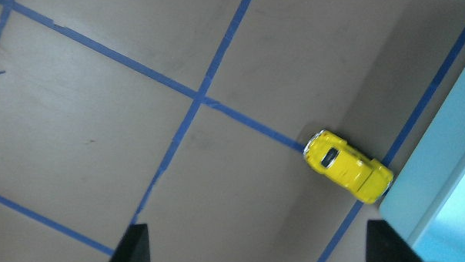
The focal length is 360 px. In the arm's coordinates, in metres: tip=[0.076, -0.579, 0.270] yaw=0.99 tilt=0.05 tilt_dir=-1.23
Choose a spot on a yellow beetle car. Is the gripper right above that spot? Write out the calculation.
Yellow beetle car: at (362, 175)
Going straight down, the gripper lands at: (246, 117)
Gap right in the image ~ 0.132 m
Gap up in the image ~ -0.062 m
Image right, in the arm's axes = (cos(yaw), sin(yaw)) = (cos(0.99), sin(0.99)) = (0.549, 0.836)
Image up, in the arm's axes = (-sin(yaw), cos(yaw)) = (-0.836, 0.549)
Move = gap right * image right + gap up * image up = 0.132 * (0.549, 0.836) + (-0.062) * (-0.836, 0.549) = (0.124, 0.076) m
Goal = tip + move = (0.076, -0.579) + (0.124, 0.076) = (0.200, -0.503) m
Distance to move = sqrt(0.124**2 + 0.076**2) = 0.145 m
Lined up (within 0.02 m)? 0.145 >= 0.02, so no
